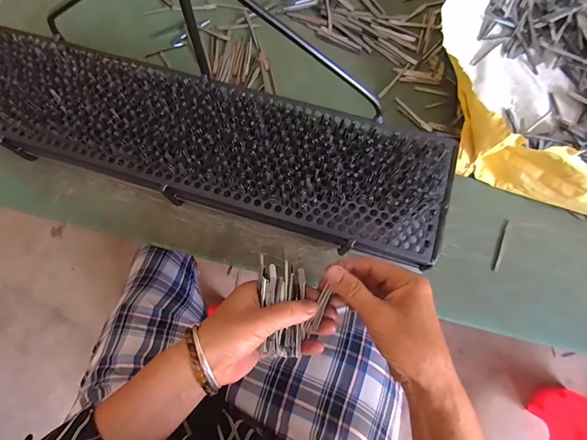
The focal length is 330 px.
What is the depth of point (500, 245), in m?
0.400
